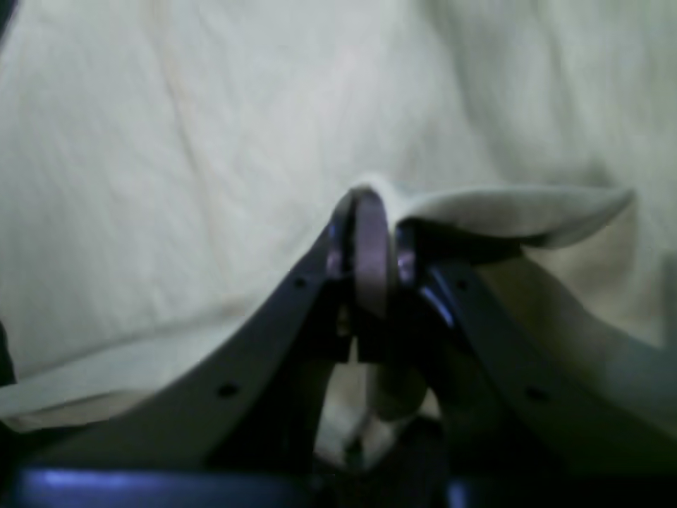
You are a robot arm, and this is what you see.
| camera range to the spot at pixel (x=110, y=51) | 30.2 cm |
| farther target (the spot at pixel (x=354, y=34), the spot at pixel (x=651, y=85)) | The spot at pixel (x=354, y=34) |
| the spot at pixel (x=278, y=156)/the spot at pixel (x=2, y=42) farther from lens | The spot at pixel (x=2, y=42) |
| the spot at pixel (x=415, y=37) depth estimate | 15.7 cm |
| sensor-to-spot at pixel (x=0, y=66) distance | 43.6 cm |
| d(the spot at pixel (x=415, y=37), the spot at pixel (x=651, y=85)) | 8.8 cm |
| line length the spot at pixel (x=278, y=156) to the spot at pixel (x=0, y=66) | 41.4 cm |
